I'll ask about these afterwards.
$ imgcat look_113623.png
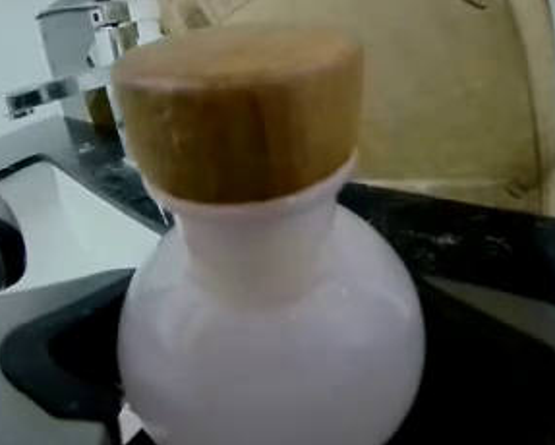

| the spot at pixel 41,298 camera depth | 7.0 centimetres. |
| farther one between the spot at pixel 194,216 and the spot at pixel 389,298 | The spot at pixel 389,298. |
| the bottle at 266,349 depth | 7.3 centimetres. |
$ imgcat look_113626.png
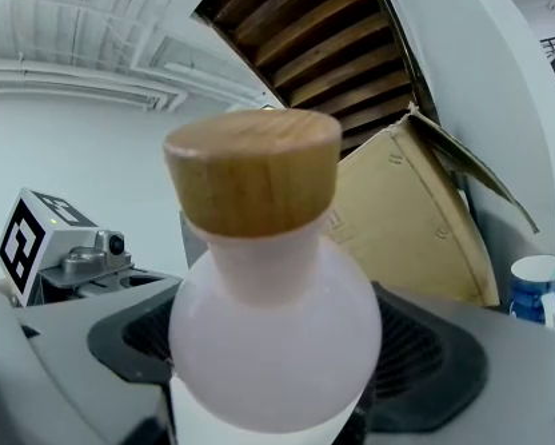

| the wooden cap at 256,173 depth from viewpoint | 4.8 centimetres. |
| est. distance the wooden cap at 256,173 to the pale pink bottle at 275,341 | 6.4 centimetres. |
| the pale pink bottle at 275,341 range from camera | 7.4 centimetres. |
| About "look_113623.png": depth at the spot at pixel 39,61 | 153.4 centimetres. |
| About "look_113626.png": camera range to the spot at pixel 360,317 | 8.1 centimetres. |
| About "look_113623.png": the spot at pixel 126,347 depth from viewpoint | 8.4 centimetres. |
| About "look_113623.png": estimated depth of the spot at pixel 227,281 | 7.1 centimetres. |
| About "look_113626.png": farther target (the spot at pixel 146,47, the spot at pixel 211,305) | The spot at pixel 146,47. |
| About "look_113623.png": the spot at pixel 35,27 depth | 139.9 centimetres. |
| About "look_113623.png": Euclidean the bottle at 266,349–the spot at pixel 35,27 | 252.6 centimetres. |
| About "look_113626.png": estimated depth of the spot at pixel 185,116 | 237.9 centimetres. |
